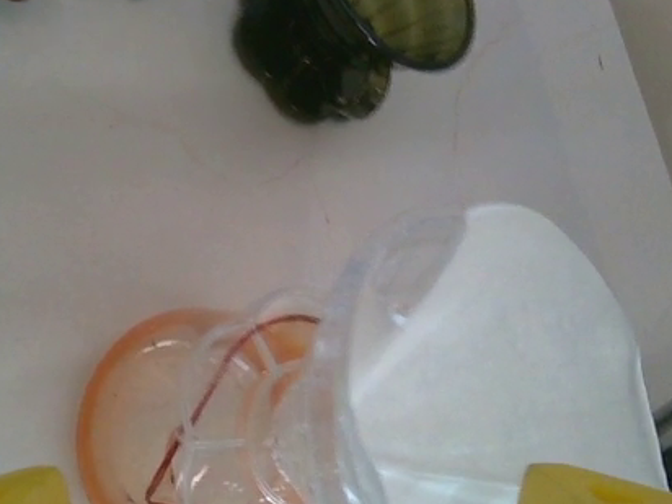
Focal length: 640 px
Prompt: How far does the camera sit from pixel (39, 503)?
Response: 8.1 centimeters.

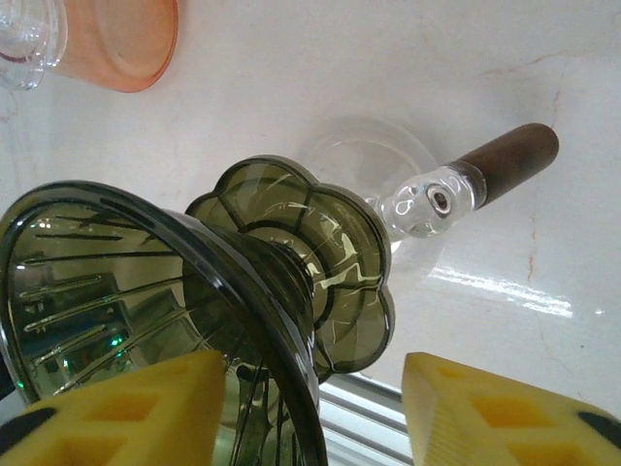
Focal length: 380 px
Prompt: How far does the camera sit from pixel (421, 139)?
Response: 22.1 centimeters.

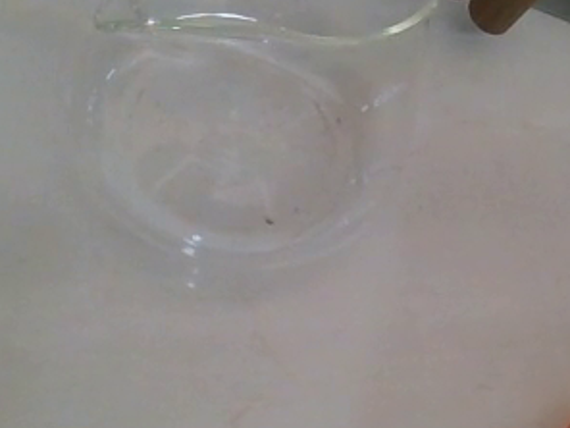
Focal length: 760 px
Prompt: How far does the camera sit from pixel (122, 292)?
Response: 24.3 centimeters.

